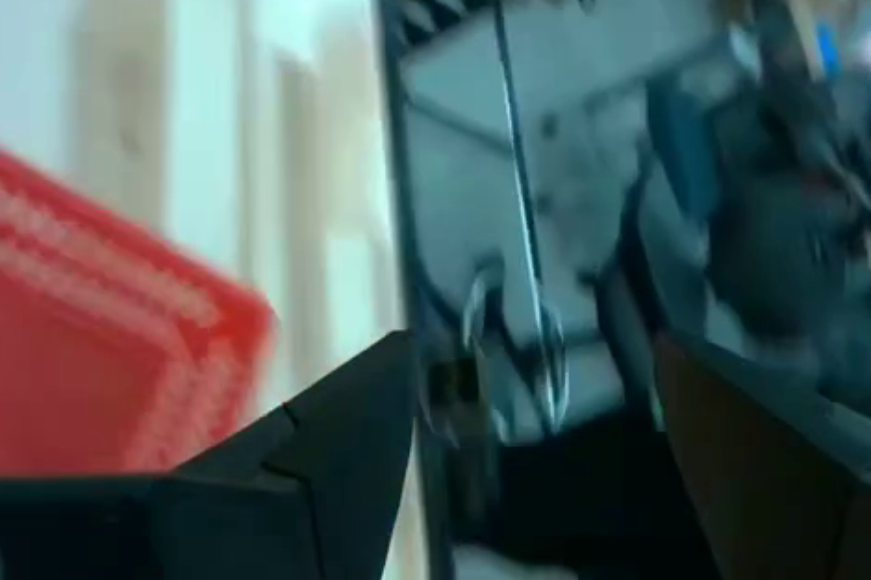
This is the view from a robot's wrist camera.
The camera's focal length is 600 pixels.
the red basket at (49, 340) sideways distance from gripper - left by 16 cm
gripper advance to level with the red basket at (49, 340) - 9 cm
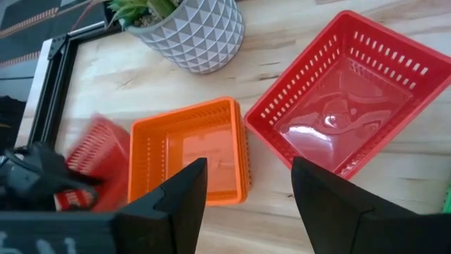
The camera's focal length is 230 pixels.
the orange basket at (187, 152) sideways distance from gripper - left by 7 cm
gripper advance to level with the orange basket at (187, 152) - 22 cm
